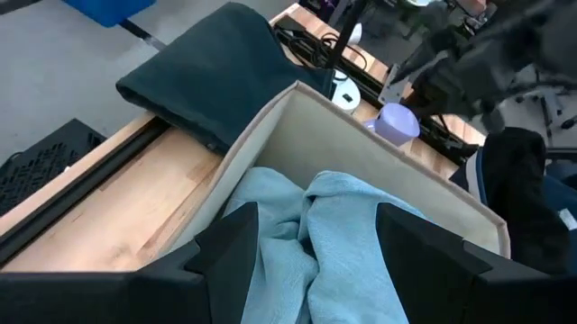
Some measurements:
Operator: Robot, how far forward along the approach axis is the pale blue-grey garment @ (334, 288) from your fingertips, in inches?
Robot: 2.9 in
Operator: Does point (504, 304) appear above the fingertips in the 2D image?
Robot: no
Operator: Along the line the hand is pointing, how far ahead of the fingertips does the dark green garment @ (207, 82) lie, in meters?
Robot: 0.381 m
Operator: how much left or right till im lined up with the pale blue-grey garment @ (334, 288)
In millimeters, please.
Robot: 21 mm right
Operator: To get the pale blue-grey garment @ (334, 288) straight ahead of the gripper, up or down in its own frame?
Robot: down
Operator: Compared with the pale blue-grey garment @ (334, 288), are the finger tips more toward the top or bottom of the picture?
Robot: top
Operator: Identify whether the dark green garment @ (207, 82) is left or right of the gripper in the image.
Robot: left
